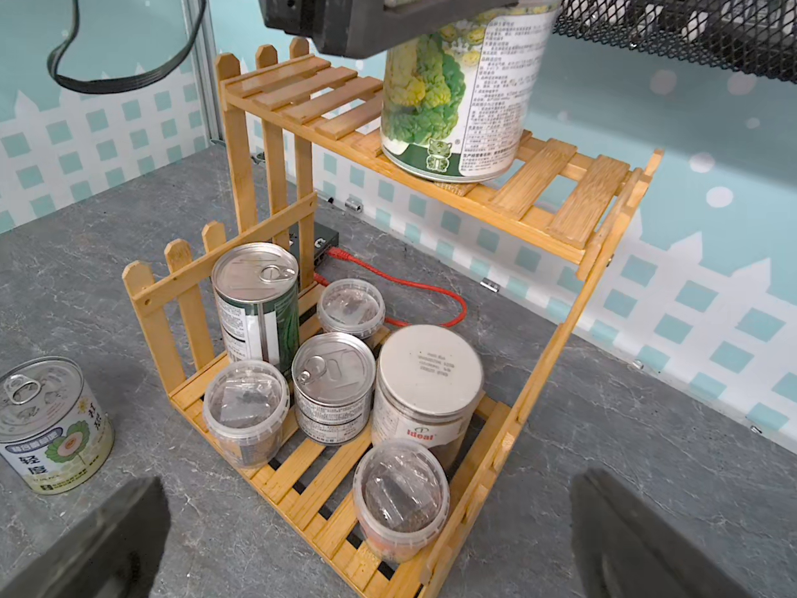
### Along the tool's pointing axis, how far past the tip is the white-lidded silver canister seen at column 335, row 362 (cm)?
25.8

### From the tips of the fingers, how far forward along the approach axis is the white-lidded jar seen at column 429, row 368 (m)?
0.217

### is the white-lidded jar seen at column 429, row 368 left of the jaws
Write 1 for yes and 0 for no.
0

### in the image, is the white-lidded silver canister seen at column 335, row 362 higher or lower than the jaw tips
higher

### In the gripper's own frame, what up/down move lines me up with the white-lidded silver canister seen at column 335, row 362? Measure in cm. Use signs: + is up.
-16.8

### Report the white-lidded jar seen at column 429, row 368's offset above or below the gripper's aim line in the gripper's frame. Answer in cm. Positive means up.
-13.9

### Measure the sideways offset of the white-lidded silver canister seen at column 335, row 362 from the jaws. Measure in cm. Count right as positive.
-3.3

